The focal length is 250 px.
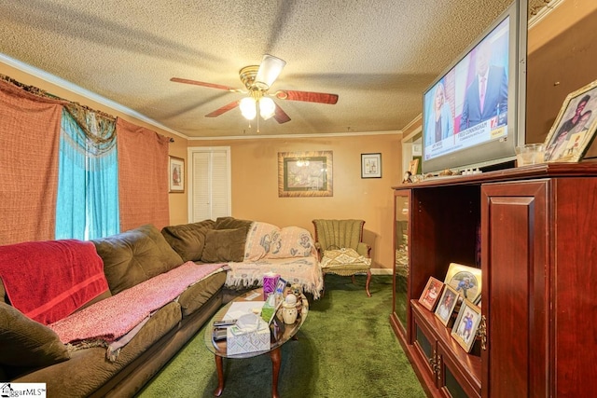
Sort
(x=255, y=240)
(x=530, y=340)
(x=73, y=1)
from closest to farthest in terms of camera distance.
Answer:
(x=530, y=340), (x=73, y=1), (x=255, y=240)

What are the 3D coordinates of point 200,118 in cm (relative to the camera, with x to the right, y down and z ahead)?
(-133, -109, 339)

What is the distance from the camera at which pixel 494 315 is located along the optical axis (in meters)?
0.94

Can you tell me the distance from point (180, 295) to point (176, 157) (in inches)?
107

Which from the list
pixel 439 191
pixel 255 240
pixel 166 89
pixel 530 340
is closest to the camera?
pixel 530 340

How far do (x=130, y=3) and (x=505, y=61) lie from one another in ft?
6.32

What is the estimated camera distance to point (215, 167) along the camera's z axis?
174 inches

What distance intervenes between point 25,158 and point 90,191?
673 mm

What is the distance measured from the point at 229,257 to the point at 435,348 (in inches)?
97.5

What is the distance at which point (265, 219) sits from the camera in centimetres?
436

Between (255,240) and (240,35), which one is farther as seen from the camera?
(255,240)

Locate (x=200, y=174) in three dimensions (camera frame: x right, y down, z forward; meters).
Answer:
(-1.74, -0.43, 4.43)

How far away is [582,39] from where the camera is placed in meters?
1.15

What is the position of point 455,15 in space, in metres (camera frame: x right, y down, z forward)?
(0.93, -1.09, 1.48)

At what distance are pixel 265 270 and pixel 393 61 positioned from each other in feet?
7.83

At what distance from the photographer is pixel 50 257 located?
171 centimetres

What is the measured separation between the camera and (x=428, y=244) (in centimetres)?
191

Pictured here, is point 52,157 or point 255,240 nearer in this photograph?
point 52,157

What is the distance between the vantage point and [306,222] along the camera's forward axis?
4.29 metres

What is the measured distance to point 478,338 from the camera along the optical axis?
4.31 feet

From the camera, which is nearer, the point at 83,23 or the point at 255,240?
the point at 83,23

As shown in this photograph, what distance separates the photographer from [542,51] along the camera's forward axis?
1.39 meters

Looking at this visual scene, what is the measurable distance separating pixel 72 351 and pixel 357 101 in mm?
3036
